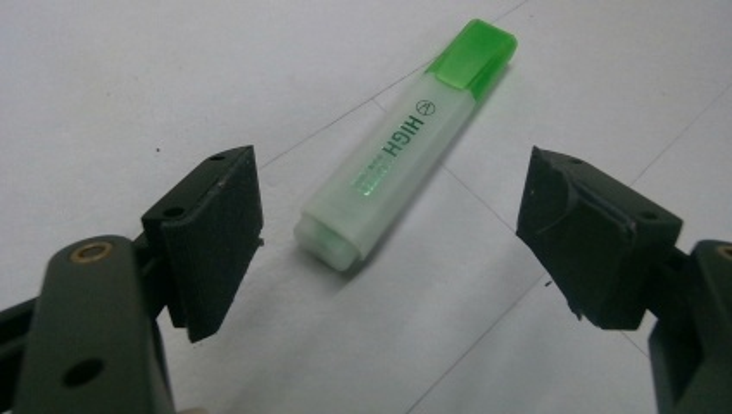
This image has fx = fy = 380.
Operator: the green-capped highlighter how wide
Answer in mm.
Robot: 22 mm
Operator: Depth reading at the green-capped highlighter in mm?
Robot: 116 mm
